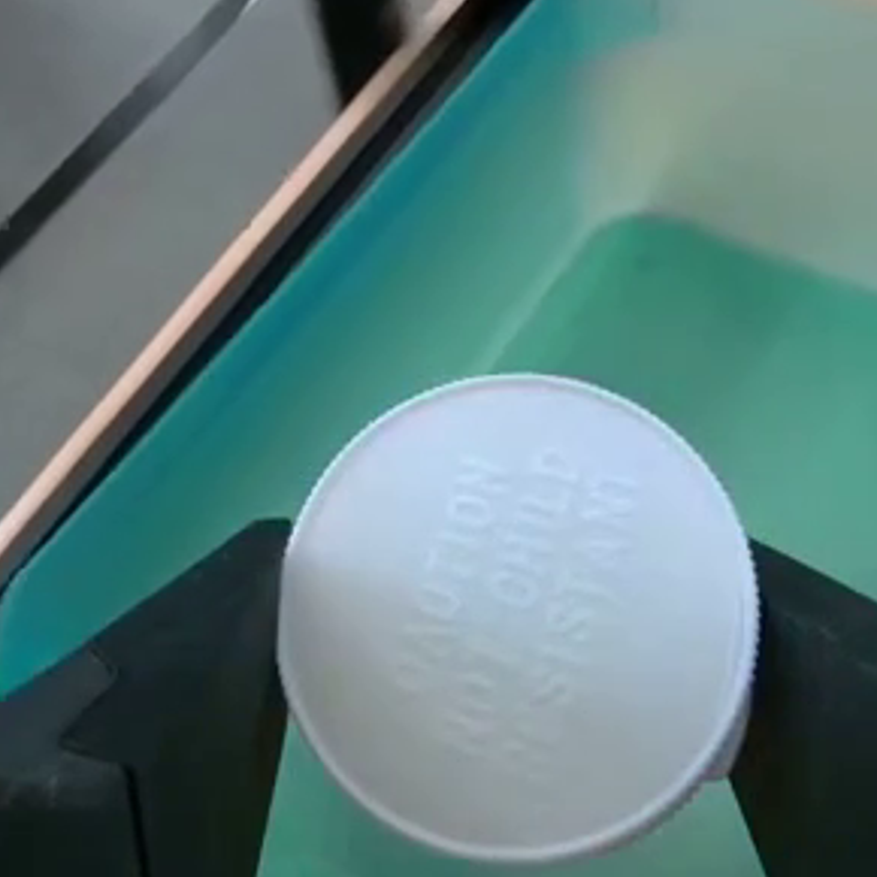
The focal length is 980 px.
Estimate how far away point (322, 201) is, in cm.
25.2
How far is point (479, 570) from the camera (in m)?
0.094
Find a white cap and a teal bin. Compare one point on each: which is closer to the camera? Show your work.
White cap: pixel (521, 594), depth ≈ 9.3 cm
Teal bin: pixel (830, 216), depth ≈ 21.5 cm
Compare the depths: 9.3 < 21.5
Closer to the camera: white cap
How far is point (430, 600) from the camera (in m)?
0.094
